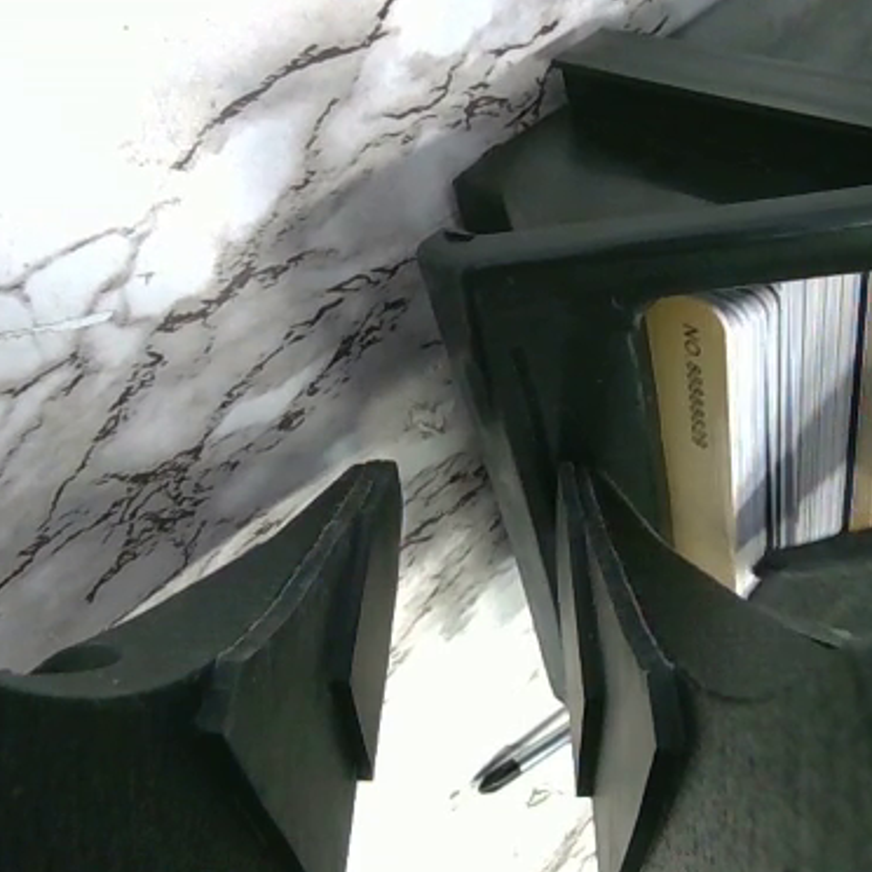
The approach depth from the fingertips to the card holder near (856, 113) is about 30 mm.
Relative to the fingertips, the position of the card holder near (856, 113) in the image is higher.
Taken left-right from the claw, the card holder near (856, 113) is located 55 mm right.
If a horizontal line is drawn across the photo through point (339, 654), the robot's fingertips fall above it.
